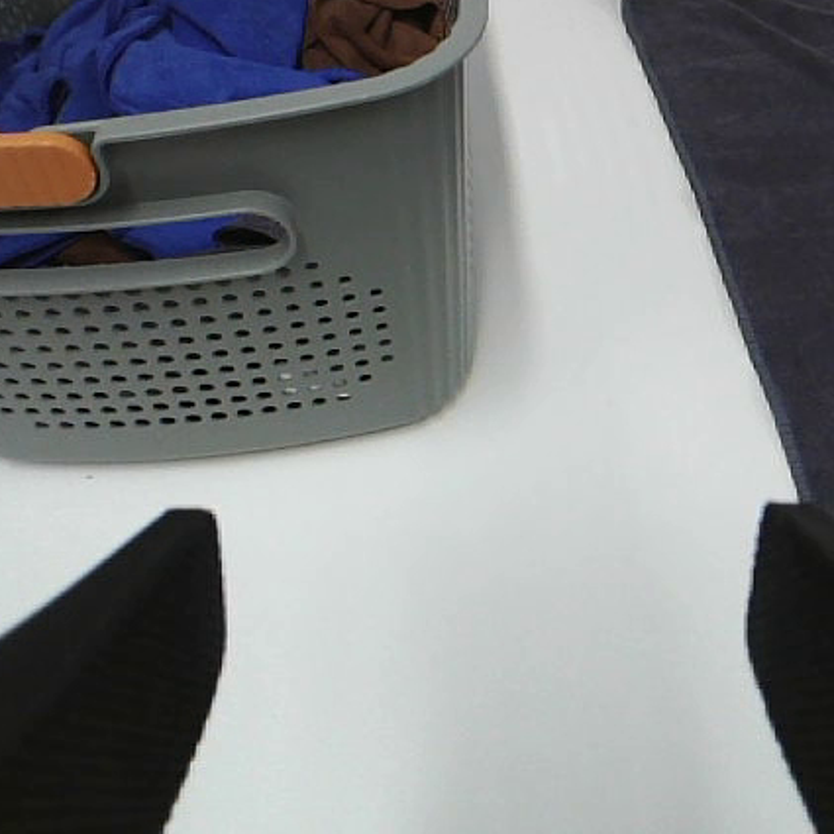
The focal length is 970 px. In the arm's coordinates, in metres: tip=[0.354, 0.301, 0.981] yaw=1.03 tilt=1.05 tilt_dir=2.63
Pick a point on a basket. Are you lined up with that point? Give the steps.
Basket: pixel (254, 346)
Spot straight below the gripper: below the picture
Gap right in the picture ≈ -0.088 m
Gap up in the picture ≈ 0.166 m
Picture right, in the arm's axes = (cos(yaw), sin(yaw)) = (cos(1.03), sin(1.03)) = (0.515, 0.857)
Picture up, in the arm's axes = (-sin(yaw), cos(yaw)) = (-0.857, 0.515)
Move = gap right × picture right + gap up × picture up = -0.088 × (0.515, 0.857) + 0.166 × (-0.857, 0.515) = (-0.188, 0.010) m
Goal = tip + move = (0.354, 0.301) + (-0.188, 0.010) = (0.166, 0.311) m
Distance to move = √((-0.188)² + 0.010²) = 0.188 m
Lined up (within 0.02 m)? 0.188 ≥ 0.02, so no
